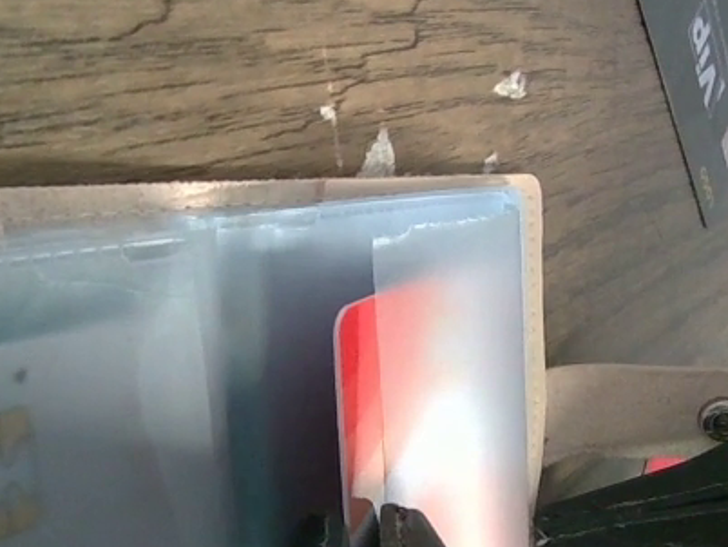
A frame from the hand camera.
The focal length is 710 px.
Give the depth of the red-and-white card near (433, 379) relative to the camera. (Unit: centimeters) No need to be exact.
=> Close to 10 cm.
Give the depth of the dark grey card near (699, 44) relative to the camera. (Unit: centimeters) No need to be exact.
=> Close to 20 cm.
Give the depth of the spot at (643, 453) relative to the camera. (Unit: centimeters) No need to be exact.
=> Close to 15 cm.
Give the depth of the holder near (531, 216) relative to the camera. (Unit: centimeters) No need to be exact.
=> Close to 14 cm.
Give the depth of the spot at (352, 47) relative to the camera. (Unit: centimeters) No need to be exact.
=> Close to 11 cm.
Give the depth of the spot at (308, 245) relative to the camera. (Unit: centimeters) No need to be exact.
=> Close to 9 cm.
